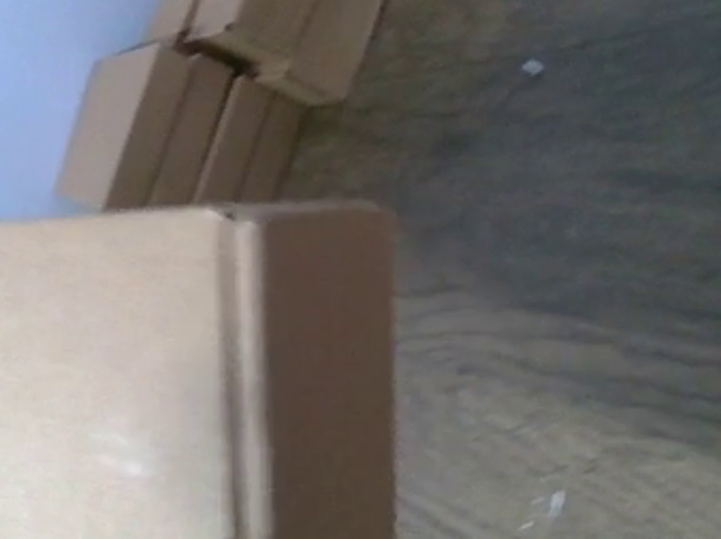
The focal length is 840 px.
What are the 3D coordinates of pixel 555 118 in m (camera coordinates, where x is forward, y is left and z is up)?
(0.441, -0.096, 0.075)

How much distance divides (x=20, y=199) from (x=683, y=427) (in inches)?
24.83

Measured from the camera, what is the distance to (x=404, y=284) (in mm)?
495

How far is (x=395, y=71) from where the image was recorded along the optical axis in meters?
0.588

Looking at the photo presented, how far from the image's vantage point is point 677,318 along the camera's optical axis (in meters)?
0.343

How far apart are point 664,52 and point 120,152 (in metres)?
0.374

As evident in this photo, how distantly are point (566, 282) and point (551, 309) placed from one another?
1.4 centimetres

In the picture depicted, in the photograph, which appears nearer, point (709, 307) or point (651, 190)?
point (709, 307)

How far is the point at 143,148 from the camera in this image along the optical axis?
2.007ft

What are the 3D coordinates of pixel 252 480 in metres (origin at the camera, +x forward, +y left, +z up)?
(0.102, 0.014, -0.026)

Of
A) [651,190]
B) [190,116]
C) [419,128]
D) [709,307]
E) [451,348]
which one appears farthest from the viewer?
[190,116]

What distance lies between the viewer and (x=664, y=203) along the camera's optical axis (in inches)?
14.47

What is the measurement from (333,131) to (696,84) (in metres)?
0.303

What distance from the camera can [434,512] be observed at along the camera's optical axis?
0.411 meters

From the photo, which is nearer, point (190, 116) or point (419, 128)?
point (419, 128)

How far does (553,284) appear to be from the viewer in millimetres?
402

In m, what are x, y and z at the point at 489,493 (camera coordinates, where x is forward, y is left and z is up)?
(0.387, -0.059, -0.104)

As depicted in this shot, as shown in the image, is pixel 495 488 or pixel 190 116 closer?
pixel 495 488

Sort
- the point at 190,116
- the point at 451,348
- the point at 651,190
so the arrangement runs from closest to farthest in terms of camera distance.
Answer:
the point at 651,190
the point at 451,348
the point at 190,116

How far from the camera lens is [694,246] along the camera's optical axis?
13.74 inches

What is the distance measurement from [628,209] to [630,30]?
0.095 m

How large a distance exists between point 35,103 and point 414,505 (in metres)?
0.543

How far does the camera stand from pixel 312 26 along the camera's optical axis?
2.001 ft
